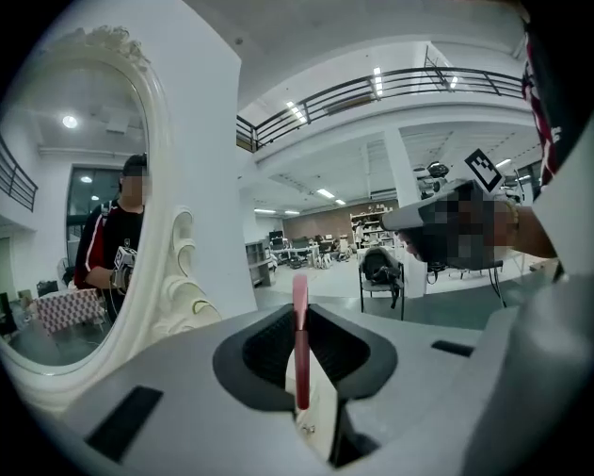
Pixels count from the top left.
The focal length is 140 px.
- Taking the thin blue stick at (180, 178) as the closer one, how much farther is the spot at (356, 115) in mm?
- Not in the image
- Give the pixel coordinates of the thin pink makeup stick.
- (300, 330)
